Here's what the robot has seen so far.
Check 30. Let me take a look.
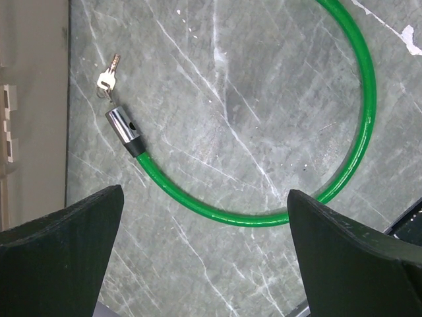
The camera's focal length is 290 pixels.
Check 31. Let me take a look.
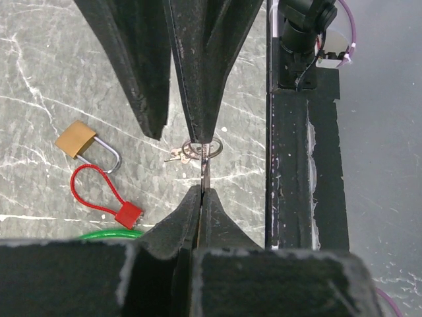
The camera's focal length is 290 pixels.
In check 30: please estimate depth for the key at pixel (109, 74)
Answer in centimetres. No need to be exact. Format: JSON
{"answer_cm": 32}
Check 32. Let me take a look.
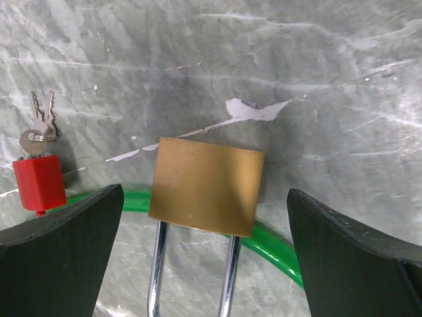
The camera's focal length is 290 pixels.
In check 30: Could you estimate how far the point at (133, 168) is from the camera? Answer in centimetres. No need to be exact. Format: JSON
{"answer_cm": 35}
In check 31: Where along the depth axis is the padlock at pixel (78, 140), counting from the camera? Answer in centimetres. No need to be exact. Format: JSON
{"answer_cm": 48}
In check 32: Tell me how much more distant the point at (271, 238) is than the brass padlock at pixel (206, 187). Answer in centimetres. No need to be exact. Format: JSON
{"answer_cm": 2}
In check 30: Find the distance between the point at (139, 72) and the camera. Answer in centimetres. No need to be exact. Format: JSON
{"answer_cm": 32}
